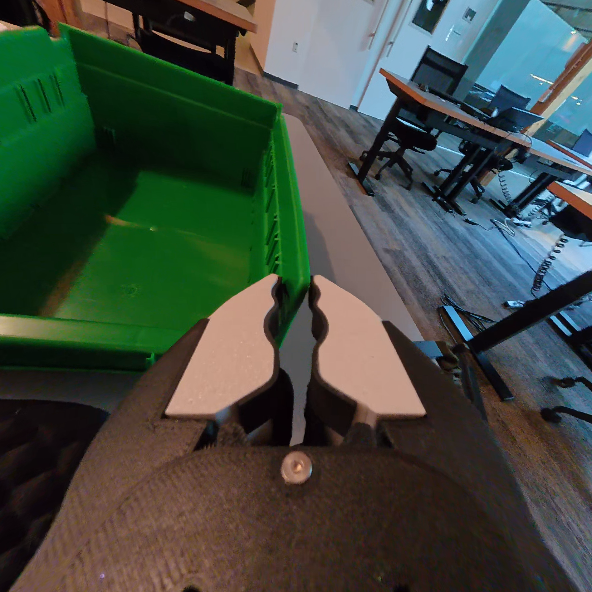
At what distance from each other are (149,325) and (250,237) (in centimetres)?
14.2

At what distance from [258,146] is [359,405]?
1.086 feet

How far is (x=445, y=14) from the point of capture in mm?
3636

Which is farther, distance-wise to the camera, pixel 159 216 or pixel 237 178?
pixel 237 178

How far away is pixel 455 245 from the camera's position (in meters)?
2.178

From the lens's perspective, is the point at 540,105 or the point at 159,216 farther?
the point at 540,105

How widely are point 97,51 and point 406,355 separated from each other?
1.205 feet

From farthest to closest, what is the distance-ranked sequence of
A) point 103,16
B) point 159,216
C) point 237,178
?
point 103,16
point 237,178
point 159,216

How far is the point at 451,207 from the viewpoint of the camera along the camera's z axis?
2.732 m

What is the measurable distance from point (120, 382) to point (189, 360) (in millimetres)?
116

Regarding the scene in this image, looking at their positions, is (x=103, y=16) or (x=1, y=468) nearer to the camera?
(x=1, y=468)

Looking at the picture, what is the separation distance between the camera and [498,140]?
207.7 centimetres

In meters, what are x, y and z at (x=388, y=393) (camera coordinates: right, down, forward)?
(0.025, 0.027, 0.069)

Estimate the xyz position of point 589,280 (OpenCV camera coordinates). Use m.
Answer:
(1.124, -0.059, 0.963)

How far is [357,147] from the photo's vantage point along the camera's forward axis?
307.1cm

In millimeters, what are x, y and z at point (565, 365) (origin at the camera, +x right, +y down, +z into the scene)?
(1707, 443, 1597)

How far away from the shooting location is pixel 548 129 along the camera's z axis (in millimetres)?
4692

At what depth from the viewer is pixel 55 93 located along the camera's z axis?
8.59 inches

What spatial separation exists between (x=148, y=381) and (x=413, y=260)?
6.436 ft

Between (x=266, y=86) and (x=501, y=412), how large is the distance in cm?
441.4

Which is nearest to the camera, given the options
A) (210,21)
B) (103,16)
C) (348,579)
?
(348,579)

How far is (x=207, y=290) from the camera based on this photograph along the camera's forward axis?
0.737 ft

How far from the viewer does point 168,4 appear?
119.1 centimetres
